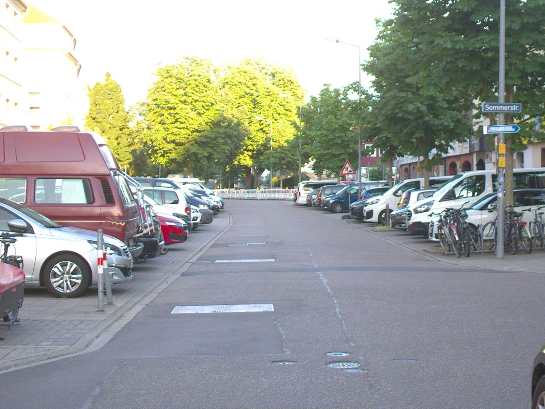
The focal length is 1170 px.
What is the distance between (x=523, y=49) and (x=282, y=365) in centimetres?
1822

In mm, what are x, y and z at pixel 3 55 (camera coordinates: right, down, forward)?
(-15959, -8770, 69497)

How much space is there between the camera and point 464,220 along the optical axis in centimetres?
2605

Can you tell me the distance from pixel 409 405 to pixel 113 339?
15.3 feet

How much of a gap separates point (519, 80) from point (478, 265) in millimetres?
5569

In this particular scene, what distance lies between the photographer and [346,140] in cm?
7942

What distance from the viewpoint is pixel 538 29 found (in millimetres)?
27008

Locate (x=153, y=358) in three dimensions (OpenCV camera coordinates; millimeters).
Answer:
(-1070, 1377, 10514)

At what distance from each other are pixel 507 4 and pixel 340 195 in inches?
1727

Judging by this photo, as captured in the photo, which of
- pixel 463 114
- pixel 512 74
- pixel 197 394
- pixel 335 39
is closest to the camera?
pixel 197 394

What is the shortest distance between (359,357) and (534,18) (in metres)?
17.3

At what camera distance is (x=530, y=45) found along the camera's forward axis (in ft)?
87.6

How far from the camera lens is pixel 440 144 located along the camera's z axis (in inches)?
1671

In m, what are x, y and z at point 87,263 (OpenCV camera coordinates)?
(-2.61, 0.83, 16.46)

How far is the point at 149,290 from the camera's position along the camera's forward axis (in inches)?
697

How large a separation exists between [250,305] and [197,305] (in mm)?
747

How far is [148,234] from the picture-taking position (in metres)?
20.1

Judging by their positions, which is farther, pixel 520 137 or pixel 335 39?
pixel 335 39

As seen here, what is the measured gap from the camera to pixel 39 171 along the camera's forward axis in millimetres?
19115

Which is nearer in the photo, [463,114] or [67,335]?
[67,335]

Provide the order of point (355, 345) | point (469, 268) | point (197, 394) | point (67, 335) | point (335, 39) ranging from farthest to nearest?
1. point (335, 39)
2. point (469, 268)
3. point (67, 335)
4. point (355, 345)
5. point (197, 394)

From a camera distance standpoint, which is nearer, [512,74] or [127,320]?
[127,320]

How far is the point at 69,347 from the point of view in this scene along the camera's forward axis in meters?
11.5
